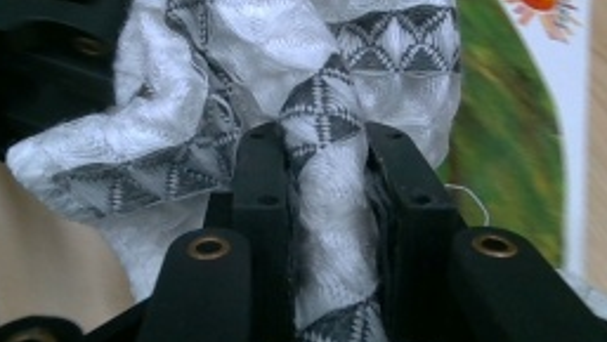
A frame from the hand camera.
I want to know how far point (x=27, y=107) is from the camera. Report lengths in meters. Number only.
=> 0.133
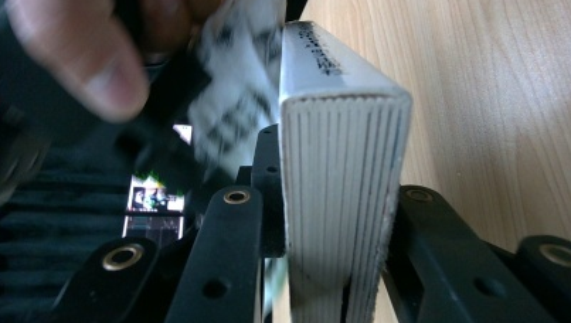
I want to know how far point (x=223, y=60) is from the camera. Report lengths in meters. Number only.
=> 0.132
